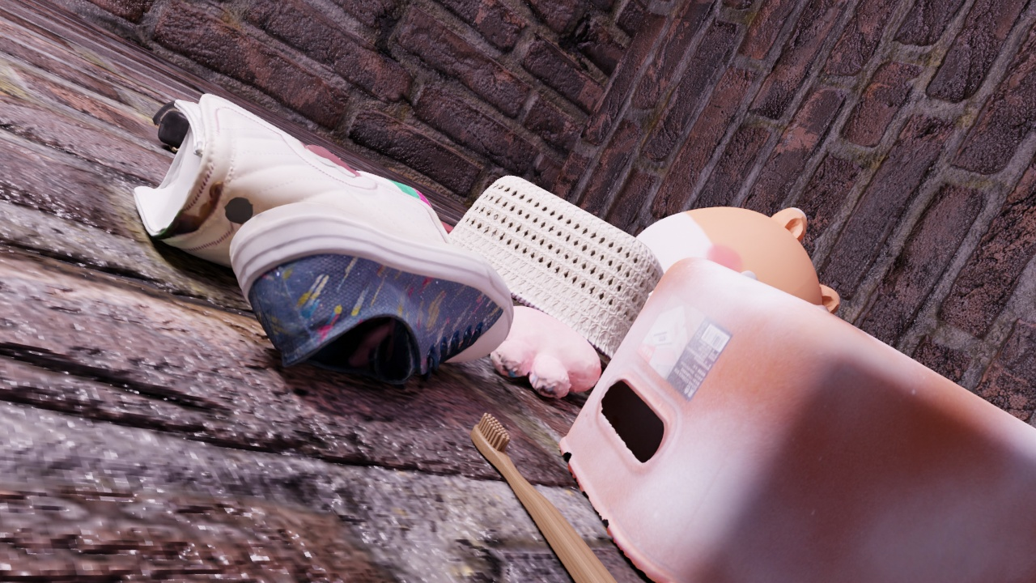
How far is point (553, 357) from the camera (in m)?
0.605
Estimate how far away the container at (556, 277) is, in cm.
78.9
